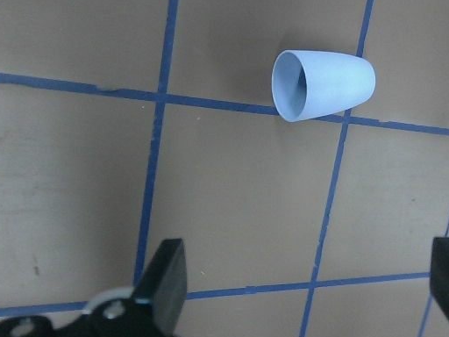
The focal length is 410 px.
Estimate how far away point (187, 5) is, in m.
0.429
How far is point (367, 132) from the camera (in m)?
0.560
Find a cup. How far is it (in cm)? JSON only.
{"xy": [315, 84], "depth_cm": 42.8}
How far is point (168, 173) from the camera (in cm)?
45.7
